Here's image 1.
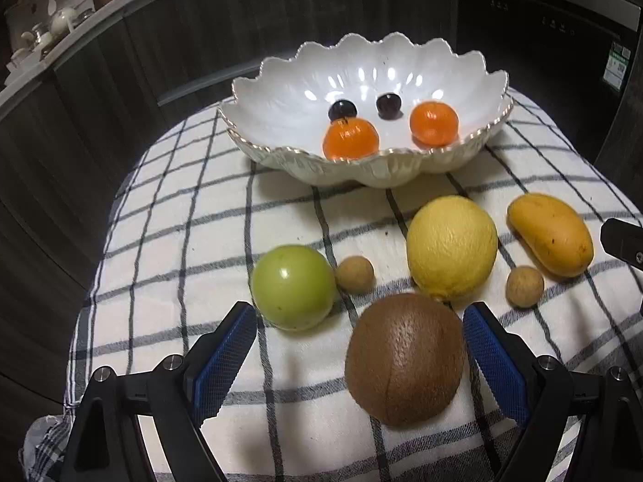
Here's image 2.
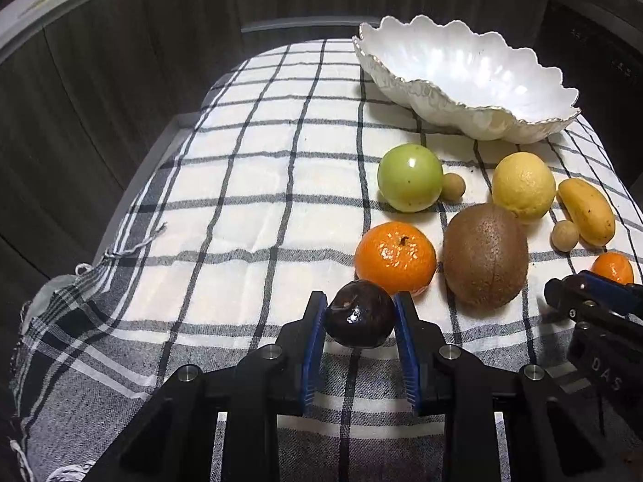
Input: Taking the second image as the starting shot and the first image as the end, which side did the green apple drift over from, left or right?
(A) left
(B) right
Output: (B) right
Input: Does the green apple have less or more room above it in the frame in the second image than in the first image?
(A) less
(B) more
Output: (A) less
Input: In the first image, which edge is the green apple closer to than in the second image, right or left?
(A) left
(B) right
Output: (A) left
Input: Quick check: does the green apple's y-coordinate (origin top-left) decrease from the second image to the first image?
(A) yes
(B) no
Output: (B) no
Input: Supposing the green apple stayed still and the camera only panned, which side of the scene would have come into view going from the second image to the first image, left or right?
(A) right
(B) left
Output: (A) right
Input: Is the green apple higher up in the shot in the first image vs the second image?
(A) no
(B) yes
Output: (A) no
